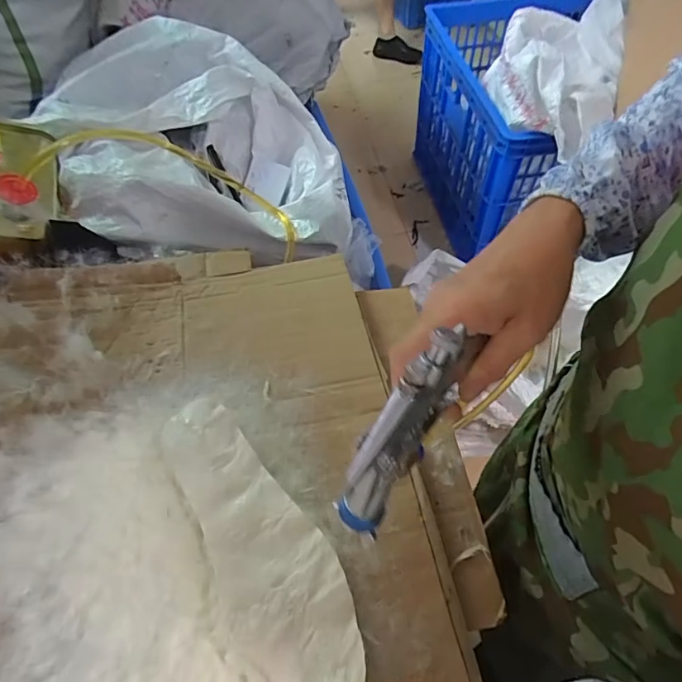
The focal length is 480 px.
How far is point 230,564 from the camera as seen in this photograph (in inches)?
14.55

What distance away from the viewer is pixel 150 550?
0.382m

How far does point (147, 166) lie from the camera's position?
640mm

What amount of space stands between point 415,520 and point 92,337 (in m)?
0.374

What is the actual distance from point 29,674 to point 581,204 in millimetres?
485

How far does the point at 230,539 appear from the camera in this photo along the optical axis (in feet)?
1.240

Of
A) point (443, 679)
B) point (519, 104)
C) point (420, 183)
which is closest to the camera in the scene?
point (443, 679)

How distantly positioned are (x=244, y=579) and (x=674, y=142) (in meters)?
0.428

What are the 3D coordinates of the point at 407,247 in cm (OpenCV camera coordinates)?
(22.9, -31.9, 163.1)

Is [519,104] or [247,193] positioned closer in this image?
[247,193]

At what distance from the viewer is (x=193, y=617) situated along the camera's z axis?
1.168 ft

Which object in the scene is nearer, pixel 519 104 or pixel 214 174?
pixel 214 174

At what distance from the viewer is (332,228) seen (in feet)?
2.310

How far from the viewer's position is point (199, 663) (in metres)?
0.341

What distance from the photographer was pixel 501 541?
48.7 cm

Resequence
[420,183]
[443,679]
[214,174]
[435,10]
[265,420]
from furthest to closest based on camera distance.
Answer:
[420,183] > [435,10] > [214,174] > [265,420] > [443,679]

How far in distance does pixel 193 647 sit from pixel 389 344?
1.112ft

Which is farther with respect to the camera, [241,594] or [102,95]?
[102,95]

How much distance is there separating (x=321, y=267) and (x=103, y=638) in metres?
0.409

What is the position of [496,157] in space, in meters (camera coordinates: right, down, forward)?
(0.373, -0.440, 1.150)

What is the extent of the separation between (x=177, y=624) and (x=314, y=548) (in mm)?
116

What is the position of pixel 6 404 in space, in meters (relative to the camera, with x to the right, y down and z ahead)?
(-0.318, 0.061, 0.452)

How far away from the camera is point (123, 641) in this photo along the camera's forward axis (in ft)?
1.146
